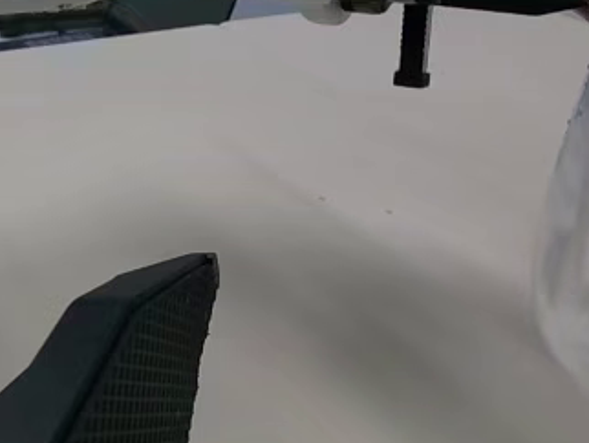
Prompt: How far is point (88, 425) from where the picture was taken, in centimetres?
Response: About 6.7 centimetres

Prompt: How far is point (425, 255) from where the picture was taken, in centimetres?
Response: About 36.2 centimetres

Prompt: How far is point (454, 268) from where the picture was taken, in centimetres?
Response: About 35.2 centimetres

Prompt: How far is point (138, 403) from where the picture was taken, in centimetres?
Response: About 7.6 centimetres

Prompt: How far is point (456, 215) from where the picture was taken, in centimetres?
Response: About 39.4 centimetres

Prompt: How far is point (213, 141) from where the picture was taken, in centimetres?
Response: About 47.6 centimetres

